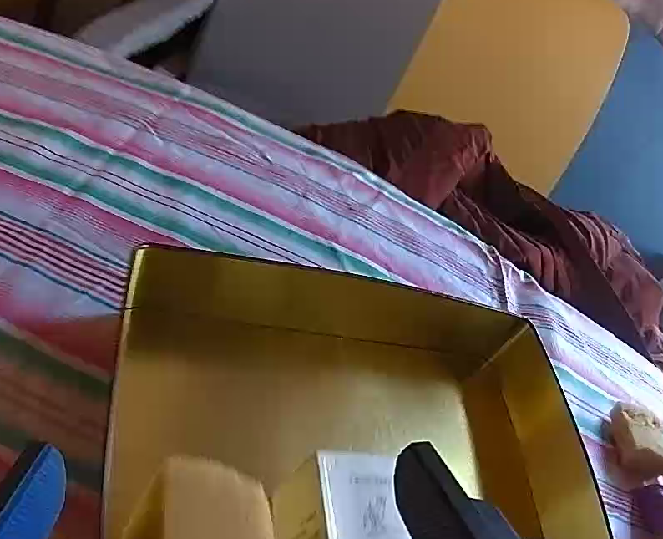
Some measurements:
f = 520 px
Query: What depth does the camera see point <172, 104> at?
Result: Around 0.442 m
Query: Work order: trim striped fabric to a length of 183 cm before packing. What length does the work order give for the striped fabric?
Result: 183 cm
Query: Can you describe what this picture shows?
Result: A gold-coloured tin holding a tan block and a small box with a white side sits on a striped cloth, with a dark red cloth behind it and gripper fingertips at the bottom of the view.
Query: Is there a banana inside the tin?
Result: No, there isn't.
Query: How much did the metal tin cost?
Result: The photo doesn't show its price, so I can't tell.
